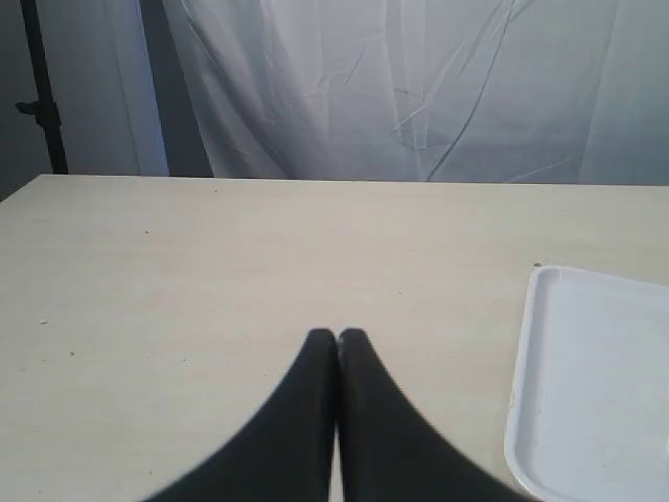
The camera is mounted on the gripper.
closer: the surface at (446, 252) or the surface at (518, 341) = surface at (518, 341)
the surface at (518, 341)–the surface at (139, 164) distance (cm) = 82
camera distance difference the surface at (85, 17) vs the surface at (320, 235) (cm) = 30
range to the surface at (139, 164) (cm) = 101
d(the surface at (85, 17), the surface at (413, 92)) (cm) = 56
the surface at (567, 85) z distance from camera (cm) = 77
